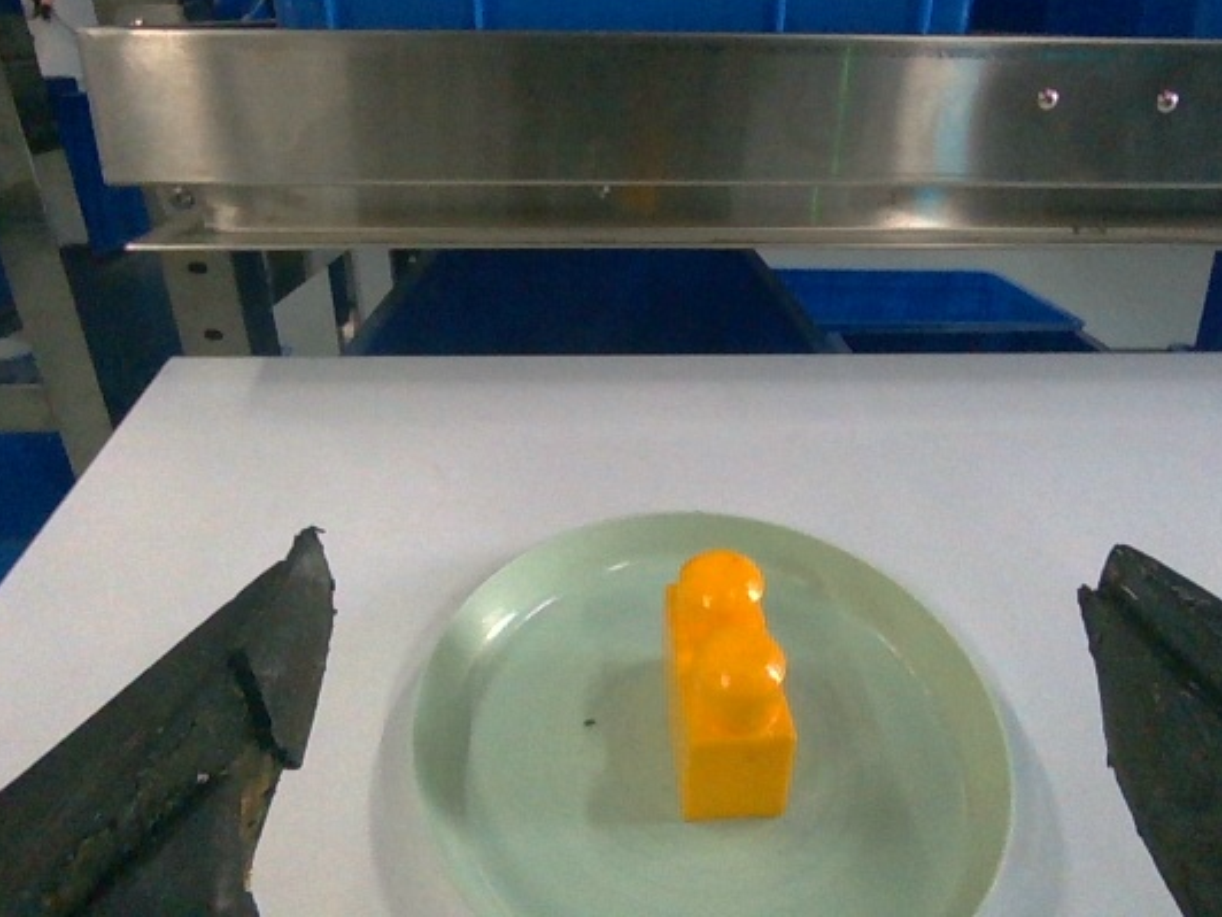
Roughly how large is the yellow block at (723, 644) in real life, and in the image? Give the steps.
Real span ≈ 7.9 cm
Edges: (713, 550), (743, 817)
Span in pixels = √((743 − 713)² + (817 − 550)²) = 269 px
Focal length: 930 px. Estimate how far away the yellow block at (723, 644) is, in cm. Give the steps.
Depth = focal length × real span / span in pixels = 930 × 7.9 / 269 = 27.3 cm
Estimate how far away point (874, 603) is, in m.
0.340
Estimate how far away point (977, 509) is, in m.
0.411
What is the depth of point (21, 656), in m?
0.334
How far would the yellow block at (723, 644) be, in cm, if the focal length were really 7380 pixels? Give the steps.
Depth = focal length × real span / span in pixels = 7380 × 7.9 / 269 = 216.7 cm
